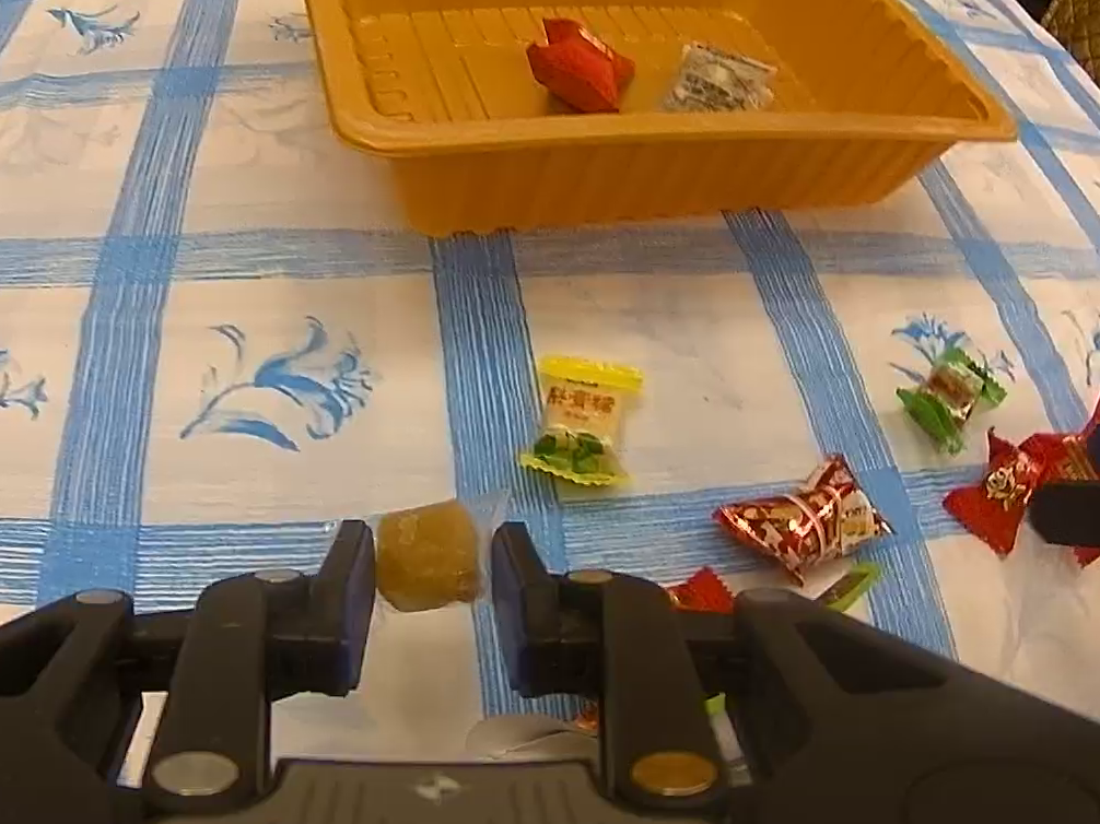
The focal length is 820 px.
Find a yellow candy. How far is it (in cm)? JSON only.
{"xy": [578, 427], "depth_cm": 22.9}
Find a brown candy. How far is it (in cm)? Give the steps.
Pixel: (425, 561)
Edge pixels: (438, 502), (441, 608)
Size in pixels = √((441 − 438)² + (608 − 502)²) = 106 px
Physical size ≈ 1.9 cm
Depth = focal length × physical size / size in pixels = 820 × 1.9 / 106 = 14.7 cm
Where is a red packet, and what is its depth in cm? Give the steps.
Pixel: (578, 67)
Edge pixels: (538, 40), (621, 102)
Size in pixels = √((621 − 538)² + (102 − 40)²) = 104 px
Physical size ≈ 4.2 cm
Depth = focal length × physical size / size in pixels = 820 × 4.2 / 104 = 33.1 cm
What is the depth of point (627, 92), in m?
0.35
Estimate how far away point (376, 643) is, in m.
0.20
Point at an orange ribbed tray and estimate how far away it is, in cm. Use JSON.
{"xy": [677, 187], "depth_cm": 28.1}
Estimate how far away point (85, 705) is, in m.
0.07
